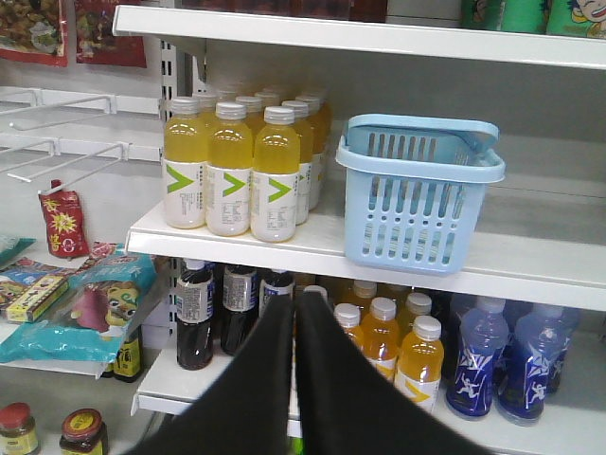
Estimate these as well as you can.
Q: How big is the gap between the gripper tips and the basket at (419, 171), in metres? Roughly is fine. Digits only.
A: 0.44
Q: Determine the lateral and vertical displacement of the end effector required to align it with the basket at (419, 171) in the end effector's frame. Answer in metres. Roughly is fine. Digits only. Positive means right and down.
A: [0.15, 0.08]
